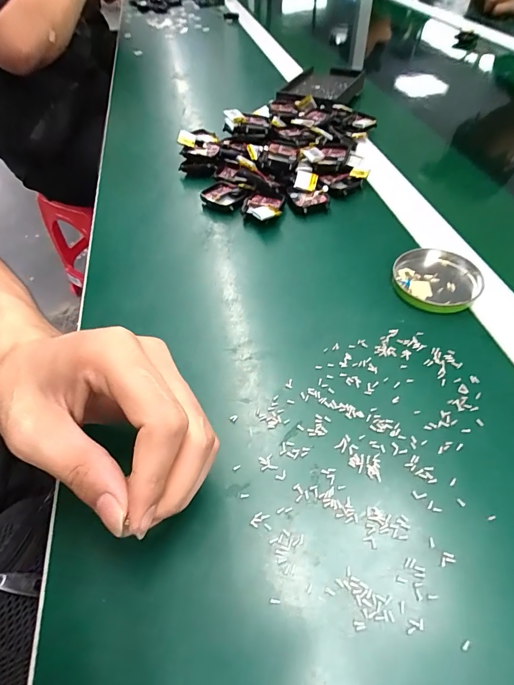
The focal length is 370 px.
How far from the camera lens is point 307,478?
20.7cm

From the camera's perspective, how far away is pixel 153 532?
0.651 ft

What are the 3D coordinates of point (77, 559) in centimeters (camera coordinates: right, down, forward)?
(-9.2, 11.2, 19.1)

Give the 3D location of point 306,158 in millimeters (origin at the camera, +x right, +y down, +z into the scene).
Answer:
(53, -195, 392)

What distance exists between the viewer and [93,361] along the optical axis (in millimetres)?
148

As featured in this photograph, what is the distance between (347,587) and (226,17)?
3.613 feet

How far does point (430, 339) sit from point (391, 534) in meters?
0.135

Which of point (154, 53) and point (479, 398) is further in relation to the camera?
point (154, 53)

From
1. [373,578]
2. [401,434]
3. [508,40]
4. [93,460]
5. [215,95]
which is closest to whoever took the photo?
[93,460]

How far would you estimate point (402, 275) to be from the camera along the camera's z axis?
30.5 centimetres

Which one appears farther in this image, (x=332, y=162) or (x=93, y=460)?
(x=332, y=162)

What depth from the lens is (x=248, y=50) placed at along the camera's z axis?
2.528 ft

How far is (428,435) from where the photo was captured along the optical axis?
0.715 ft

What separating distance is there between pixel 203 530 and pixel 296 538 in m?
0.049

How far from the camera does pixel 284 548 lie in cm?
18.7

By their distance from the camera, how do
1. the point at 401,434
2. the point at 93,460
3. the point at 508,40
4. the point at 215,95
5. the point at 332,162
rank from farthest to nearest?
1. the point at 215,95
2. the point at 508,40
3. the point at 332,162
4. the point at 401,434
5. the point at 93,460

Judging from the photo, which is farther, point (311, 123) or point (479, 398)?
point (311, 123)

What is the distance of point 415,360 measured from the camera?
0.252m

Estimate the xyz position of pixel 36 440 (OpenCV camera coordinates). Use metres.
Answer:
(-0.089, 0.040, 0.149)

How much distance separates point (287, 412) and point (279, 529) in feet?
0.220

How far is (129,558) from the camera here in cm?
19.1

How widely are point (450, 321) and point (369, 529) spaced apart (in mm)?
165

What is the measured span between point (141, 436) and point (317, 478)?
0.361 ft
